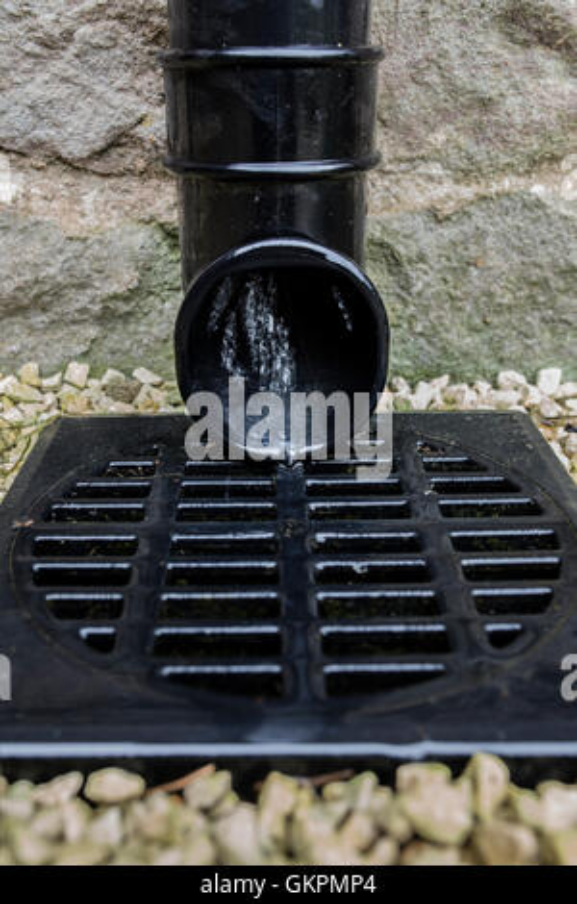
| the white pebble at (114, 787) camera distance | 45 centimeters |
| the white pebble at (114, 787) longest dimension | 2 centimeters |
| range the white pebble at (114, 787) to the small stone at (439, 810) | 10 centimeters |
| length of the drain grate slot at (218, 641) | 4 centimeters |
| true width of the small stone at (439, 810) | 2 centimeters |
